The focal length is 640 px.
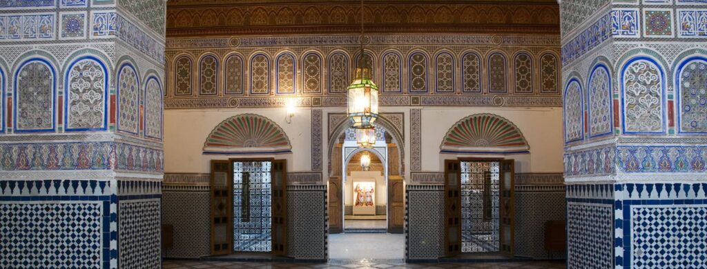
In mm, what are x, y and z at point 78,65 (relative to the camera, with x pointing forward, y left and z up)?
(3584, 1537, 384)

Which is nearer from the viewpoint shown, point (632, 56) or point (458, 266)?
point (632, 56)

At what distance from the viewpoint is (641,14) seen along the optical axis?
3438mm

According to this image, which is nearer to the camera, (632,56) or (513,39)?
(632,56)

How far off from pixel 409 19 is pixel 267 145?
2412 mm

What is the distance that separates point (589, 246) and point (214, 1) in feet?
19.4

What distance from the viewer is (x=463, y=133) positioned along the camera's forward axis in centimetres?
810

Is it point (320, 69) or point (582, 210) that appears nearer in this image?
point (582, 210)

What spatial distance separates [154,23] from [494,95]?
4889mm

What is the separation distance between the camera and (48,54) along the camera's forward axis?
361cm

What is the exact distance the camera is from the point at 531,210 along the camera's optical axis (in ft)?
26.6

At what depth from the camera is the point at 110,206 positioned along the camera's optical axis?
11.5 feet

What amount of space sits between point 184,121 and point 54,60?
4.62 meters

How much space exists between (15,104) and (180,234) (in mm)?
4743

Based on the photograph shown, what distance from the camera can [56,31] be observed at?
362 centimetres

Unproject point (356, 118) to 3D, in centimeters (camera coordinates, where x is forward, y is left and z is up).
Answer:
(622, -3, 16)

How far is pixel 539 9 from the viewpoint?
8.07m

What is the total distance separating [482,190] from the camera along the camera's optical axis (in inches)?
345

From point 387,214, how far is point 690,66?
926 centimetres

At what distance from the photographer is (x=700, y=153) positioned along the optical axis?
11.2ft

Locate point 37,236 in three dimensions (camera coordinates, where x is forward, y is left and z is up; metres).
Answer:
(3.56, 1.75, -0.57)
